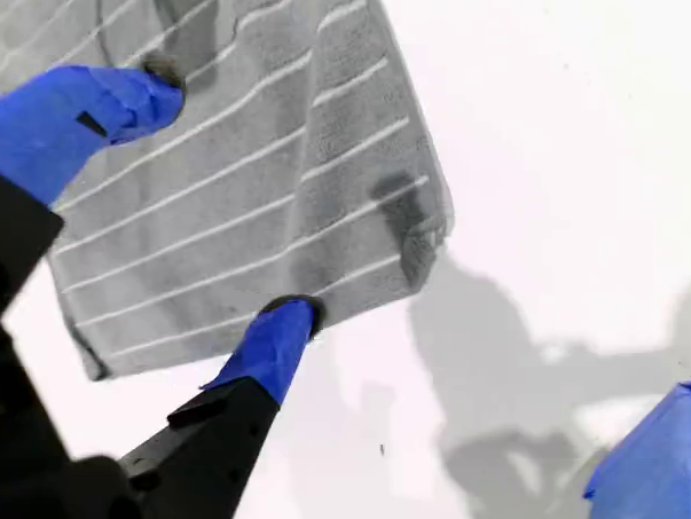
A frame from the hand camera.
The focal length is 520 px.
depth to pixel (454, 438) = 222 millimeters
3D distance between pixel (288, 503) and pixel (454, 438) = 113 millimeters
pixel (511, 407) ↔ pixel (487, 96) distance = 121 millimeters
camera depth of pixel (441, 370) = 222 millimeters
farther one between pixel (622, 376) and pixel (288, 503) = pixel (288, 503)
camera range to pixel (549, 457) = 202 millimeters
